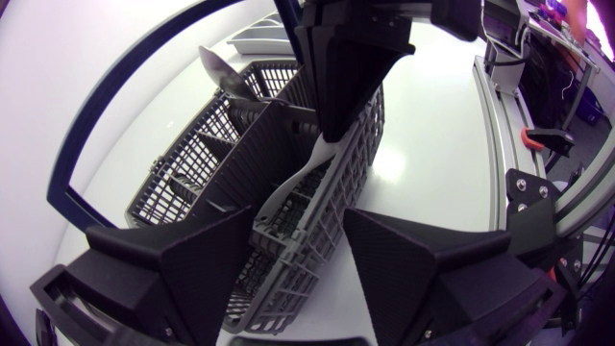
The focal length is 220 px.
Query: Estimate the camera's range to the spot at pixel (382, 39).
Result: The depth is 3.4 inches.
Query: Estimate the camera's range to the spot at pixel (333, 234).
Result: The depth is 6.7 inches.
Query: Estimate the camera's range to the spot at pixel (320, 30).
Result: The depth is 3.7 inches.
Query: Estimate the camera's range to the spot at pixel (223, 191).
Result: The depth is 6.8 inches.
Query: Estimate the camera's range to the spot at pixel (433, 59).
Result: The depth is 14.1 inches.
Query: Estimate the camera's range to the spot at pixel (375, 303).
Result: The depth is 2.7 inches.
